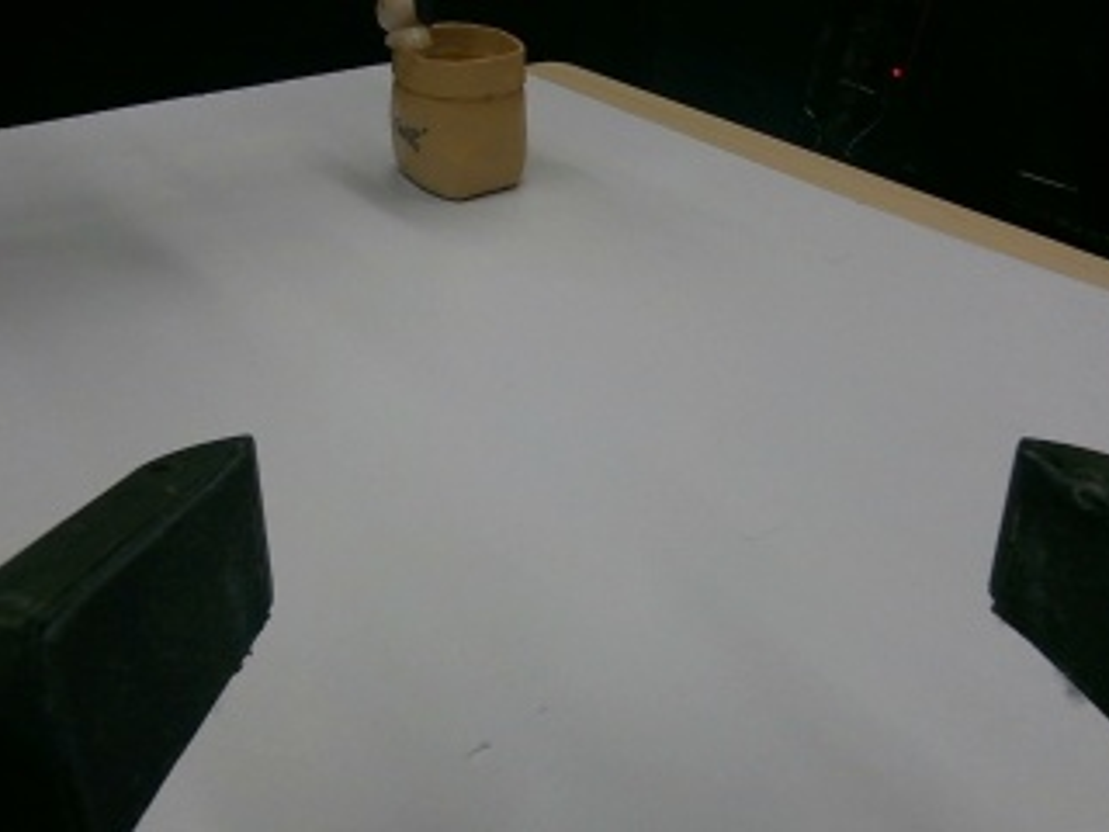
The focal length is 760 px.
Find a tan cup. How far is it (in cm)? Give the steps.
Pixel: (459, 78)
Edge pixels: (393, 112), (525, 112)
Size in the image = 525 - 393 = 132 px
Actual size ≈ 7.3 cm
Distance from the camera = focal length · actual size / size in the image = 760 · 7.3 / 132 = 42.0 cm
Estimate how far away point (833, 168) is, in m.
0.541
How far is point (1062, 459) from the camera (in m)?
0.080
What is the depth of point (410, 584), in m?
0.224
